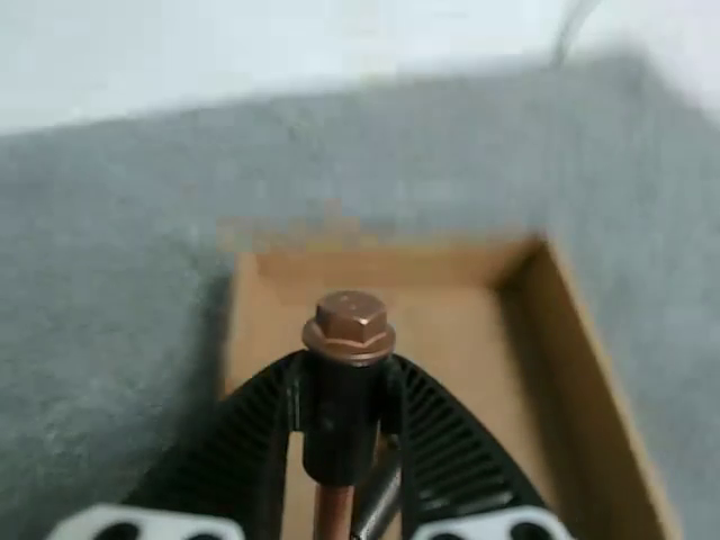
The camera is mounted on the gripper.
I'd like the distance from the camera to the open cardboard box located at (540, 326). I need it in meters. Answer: It's about 0.262 m away.
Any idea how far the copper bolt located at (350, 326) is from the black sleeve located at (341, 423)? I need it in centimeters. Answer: 2.4 cm or so.
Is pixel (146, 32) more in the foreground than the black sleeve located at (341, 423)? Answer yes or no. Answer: No
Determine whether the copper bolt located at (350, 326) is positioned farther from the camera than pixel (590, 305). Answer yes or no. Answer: No
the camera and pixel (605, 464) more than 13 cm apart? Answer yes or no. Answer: Yes
